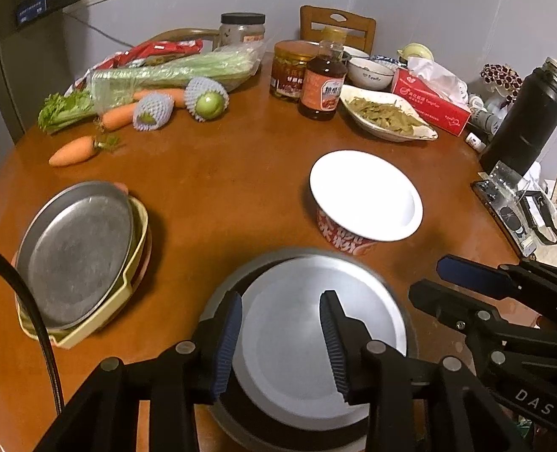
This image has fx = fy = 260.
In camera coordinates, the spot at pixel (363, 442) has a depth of 4.2 in.
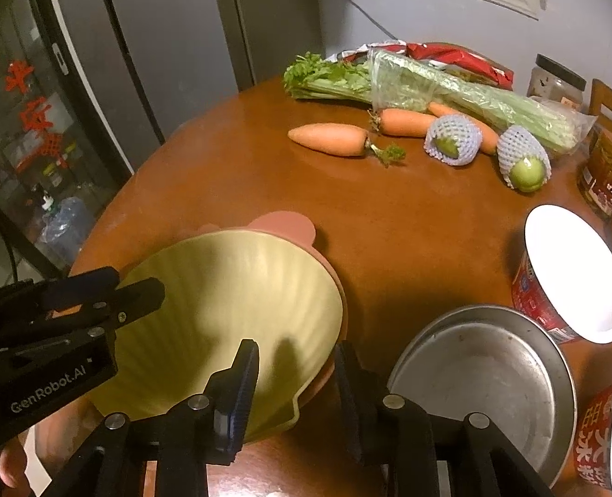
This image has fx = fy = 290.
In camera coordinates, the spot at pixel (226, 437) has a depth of 2.5 in.
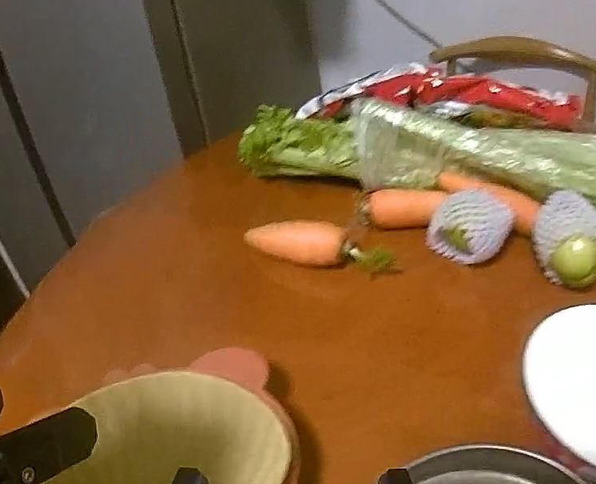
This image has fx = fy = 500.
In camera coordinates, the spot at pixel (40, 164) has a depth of 45.4 in.
